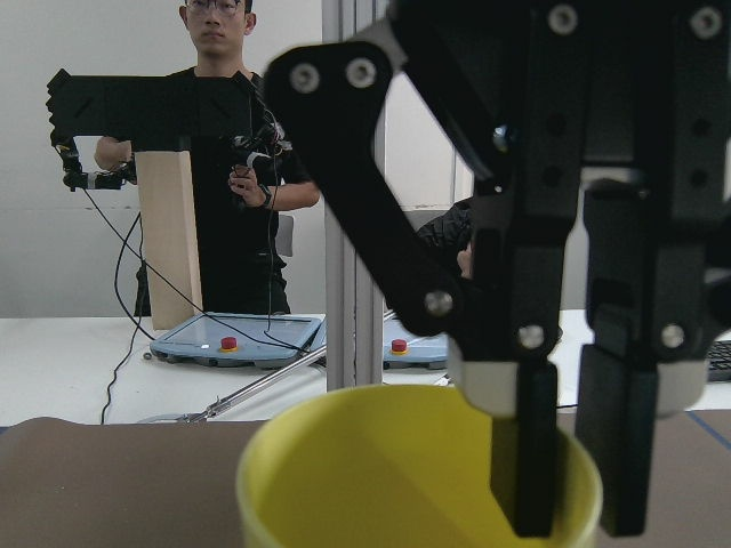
Measured from the camera, point [177, 440] is 58.1 centimeters away.
Measured from the camera, point [288, 85] is 11.4 centimeters away.
Measured from the camera, point [22, 47] is 220.6 centimeters away.
Measured from the camera, point [539, 270] is 11.8 centimeters away.
